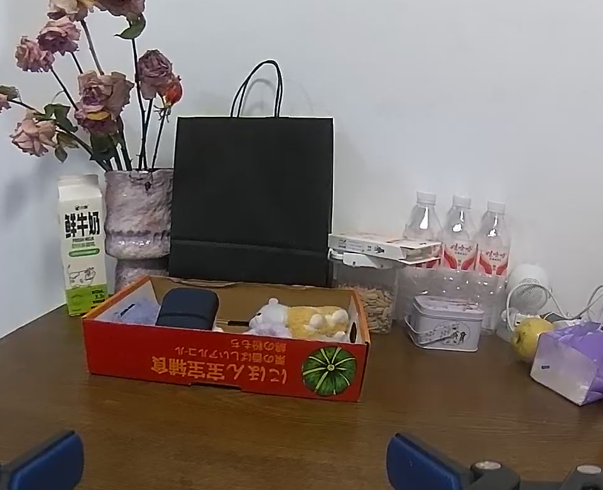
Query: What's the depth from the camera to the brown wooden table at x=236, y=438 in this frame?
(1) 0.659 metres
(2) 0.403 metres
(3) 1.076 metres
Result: 2
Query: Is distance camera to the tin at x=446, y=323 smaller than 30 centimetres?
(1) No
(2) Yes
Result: 1
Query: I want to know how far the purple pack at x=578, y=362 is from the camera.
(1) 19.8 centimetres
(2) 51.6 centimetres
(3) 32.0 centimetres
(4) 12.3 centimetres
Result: 2
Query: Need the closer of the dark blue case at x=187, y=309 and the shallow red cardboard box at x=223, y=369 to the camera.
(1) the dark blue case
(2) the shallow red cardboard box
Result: 2
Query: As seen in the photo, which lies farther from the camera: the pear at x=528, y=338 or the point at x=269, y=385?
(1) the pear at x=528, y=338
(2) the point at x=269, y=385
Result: 1
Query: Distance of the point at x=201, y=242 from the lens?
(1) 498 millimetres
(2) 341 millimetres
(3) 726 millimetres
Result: 3
